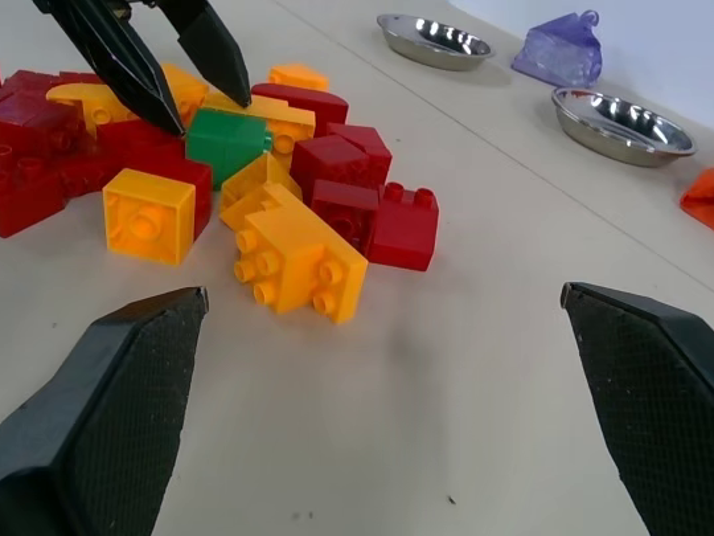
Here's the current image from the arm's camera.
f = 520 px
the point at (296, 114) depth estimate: 0.30 meters.
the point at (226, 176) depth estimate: 0.27 meters.
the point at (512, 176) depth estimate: 0.38 meters.
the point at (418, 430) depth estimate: 0.18 meters.
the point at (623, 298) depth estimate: 0.08 meters.
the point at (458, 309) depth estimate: 0.24 meters.
